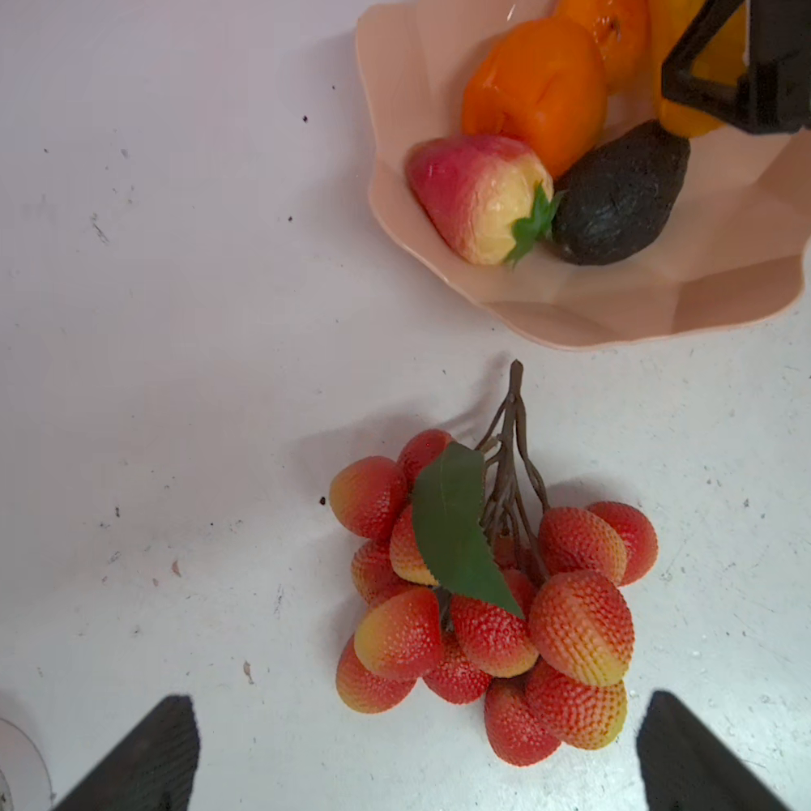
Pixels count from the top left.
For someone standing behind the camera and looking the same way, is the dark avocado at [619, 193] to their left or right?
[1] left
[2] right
2
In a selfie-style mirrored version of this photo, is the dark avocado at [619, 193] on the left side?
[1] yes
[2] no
1
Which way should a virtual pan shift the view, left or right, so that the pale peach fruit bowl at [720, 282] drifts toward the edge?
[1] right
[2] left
2
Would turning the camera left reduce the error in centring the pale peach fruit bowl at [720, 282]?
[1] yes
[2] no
2
